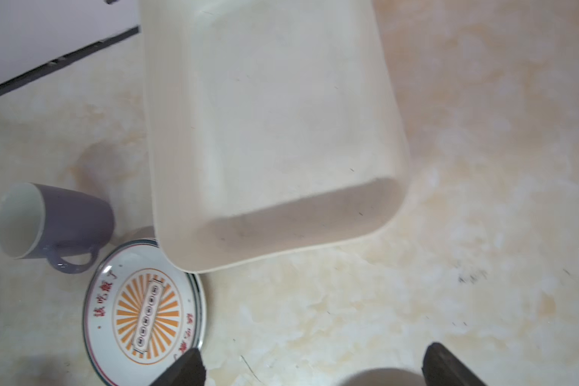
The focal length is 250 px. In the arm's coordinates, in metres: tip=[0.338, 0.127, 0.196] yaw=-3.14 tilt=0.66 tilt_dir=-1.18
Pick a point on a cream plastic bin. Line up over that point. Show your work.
Cream plastic bin: pixel (277, 142)
Where the gripper would land: (361, 288)
Error right in the image ≈ -0.100 m
Error up in the image ≈ 0.166 m
Image right, in the arm's axes = (cos(yaw), sin(yaw)) = (cos(-3.14), sin(-3.14)) = (-1.000, -0.002)
Image up, in the arm's axes = (-sin(yaw), cos(yaw)) = (0.002, -1.000)
Move = error right × image right + error up × image up = -0.100 × (-1.000, -0.002) + 0.166 × (0.002, -1.000) = (0.100, -0.166) m
Goal = tip + move = (0.338, 0.127) + (0.100, -0.166) = (0.438, -0.039) m
Distance to move = √(0.100² + (-0.166)²) = 0.194 m
Lined up before the move (within 0.02 m)? 0.194 ≥ 0.02, so no
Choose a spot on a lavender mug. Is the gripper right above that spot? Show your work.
Lavender mug: pixel (53, 222)
Where the gripper would land: (361, 288)
Error right in the image ≈ -0.356 m
Error up in the image ≈ 0.072 m
Image right, in the arm's axes = (cos(yaw), sin(yaw)) = (cos(-3.14), sin(-3.14)) = (-1.000, -0.002)
Image up, in the arm's axes = (-sin(yaw), cos(yaw)) = (0.002, -1.000)
Move = error right × image right + error up × image up = -0.356 × (-1.000, -0.002) + 0.072 × (0.002, -1.000) = (0.356, -0.071) m
Goal = tip + move = (0.338, 0.127) + (0.356, -0.071) = (0.694, 0.056) m
Distance to move = √(0.356² + (-0.071)²) = 0.363 m
Lined up (within 0.02 m)? 0.363 ≥ 0.02, so no
